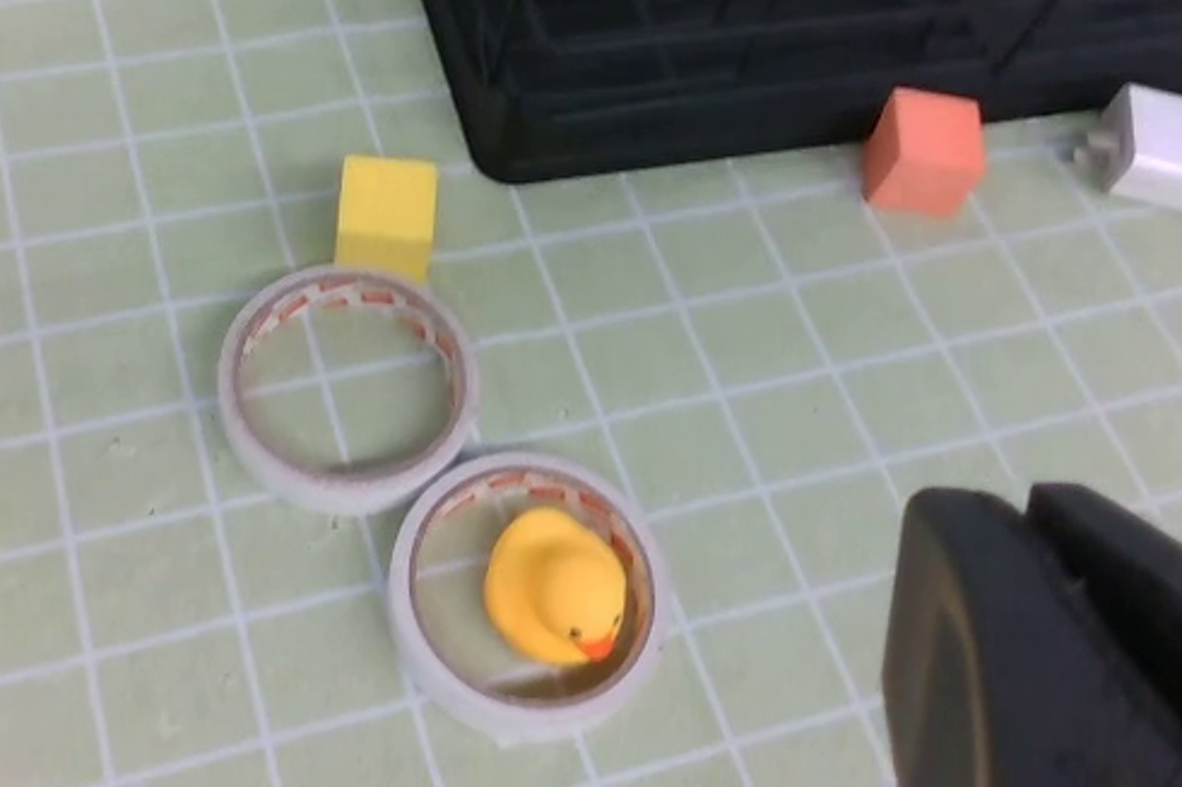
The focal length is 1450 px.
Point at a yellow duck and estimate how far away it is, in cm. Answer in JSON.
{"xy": [554, 593], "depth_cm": 46.6}
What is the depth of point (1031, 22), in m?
0.633
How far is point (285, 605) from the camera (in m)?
0.487
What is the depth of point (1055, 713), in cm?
8.0
